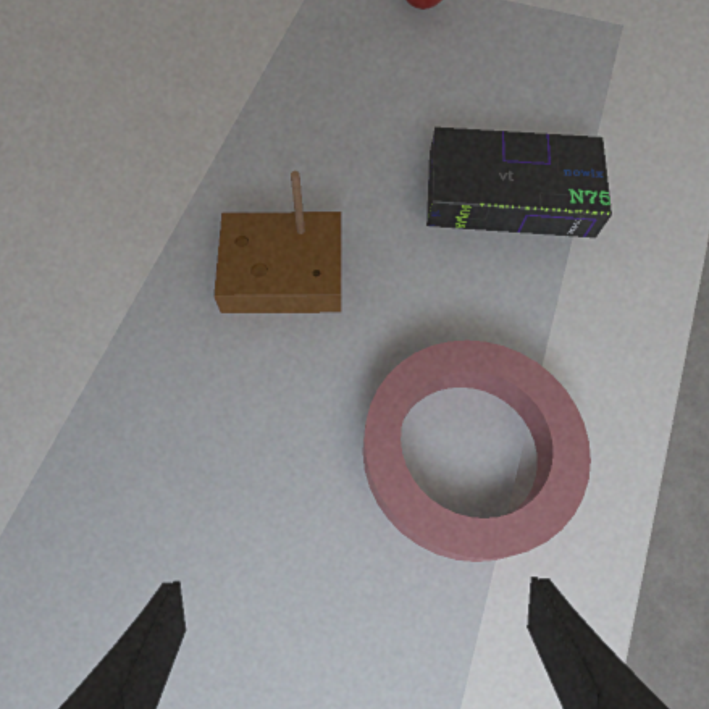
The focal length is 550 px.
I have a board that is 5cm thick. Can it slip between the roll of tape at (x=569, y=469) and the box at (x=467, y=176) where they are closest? Yes.
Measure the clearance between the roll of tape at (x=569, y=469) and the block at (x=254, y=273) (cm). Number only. 5
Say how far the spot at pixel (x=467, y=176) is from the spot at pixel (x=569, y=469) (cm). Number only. 19
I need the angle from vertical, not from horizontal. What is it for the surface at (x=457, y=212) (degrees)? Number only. 1
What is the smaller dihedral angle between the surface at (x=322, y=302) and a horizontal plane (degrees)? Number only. 88
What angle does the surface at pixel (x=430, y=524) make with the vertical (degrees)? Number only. 90
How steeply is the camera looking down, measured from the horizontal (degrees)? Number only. 66
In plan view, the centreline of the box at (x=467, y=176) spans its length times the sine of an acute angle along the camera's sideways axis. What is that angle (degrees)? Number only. 89
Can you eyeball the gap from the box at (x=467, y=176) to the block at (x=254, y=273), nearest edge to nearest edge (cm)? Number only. 6
